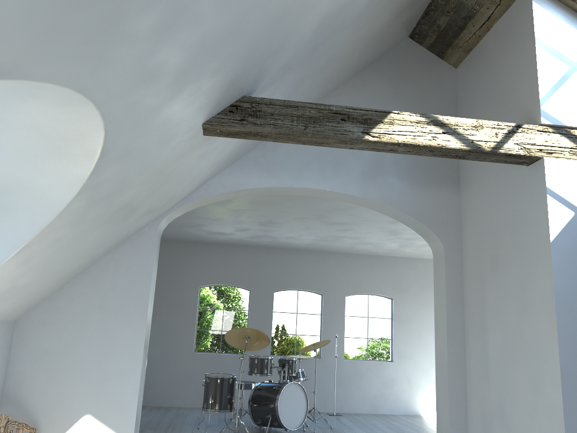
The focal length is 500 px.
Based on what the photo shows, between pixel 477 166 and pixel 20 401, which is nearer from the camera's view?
pixel 20 401

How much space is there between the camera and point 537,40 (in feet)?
12.1

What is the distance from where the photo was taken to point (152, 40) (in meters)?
2.10

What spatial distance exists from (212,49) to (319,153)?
224cm

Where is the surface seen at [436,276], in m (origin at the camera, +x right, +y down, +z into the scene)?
(1.39, 0.56, 4.69)

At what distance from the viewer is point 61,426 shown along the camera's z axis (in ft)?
12.6

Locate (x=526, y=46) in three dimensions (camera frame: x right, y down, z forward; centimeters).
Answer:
(181, -129, 379)

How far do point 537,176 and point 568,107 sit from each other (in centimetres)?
57

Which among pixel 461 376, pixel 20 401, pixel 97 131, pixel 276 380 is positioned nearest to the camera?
pixel 97 131

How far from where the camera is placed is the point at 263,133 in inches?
131

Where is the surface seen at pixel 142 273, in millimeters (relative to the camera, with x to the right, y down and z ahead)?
(-1226, 479, 4189)

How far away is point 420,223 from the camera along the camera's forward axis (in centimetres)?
463

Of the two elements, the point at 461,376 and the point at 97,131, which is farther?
the point at 461,376

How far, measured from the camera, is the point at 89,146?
2.57 meters

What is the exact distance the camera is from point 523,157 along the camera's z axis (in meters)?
3.52

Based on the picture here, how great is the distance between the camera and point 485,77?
4389 mm

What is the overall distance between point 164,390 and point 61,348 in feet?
17.2

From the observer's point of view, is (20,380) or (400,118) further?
(20,380)

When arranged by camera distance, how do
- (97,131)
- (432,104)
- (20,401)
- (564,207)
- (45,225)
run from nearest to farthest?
(97,131), (45,225), (564,207), (20,401), (432,104)

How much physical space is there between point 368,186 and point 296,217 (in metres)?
2.59

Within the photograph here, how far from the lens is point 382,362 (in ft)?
30.8

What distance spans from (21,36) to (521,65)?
11.5 feet

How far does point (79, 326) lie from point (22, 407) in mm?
711
